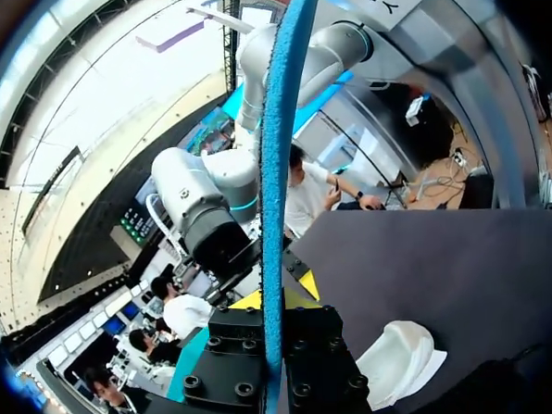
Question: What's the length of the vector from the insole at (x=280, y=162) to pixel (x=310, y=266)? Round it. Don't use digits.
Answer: Seventy-one centimetres.

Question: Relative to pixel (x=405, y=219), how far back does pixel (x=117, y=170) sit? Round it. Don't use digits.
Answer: Three hundred seventy-six centimetres.

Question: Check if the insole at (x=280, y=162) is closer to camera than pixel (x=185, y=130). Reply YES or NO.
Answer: YES.

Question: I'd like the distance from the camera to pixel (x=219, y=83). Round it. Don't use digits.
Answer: Five hundred twenty centimetres.

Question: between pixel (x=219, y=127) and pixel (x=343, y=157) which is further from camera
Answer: Pixel (x=219, y=127).

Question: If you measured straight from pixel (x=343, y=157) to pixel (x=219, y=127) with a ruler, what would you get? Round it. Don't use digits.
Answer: Four hundred seventy-six centimetres.

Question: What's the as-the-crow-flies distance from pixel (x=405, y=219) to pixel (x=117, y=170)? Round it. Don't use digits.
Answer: Six hundred twenty-nine centimetres.

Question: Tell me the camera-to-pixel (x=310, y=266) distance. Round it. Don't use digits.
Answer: Seventy-one centimetres.

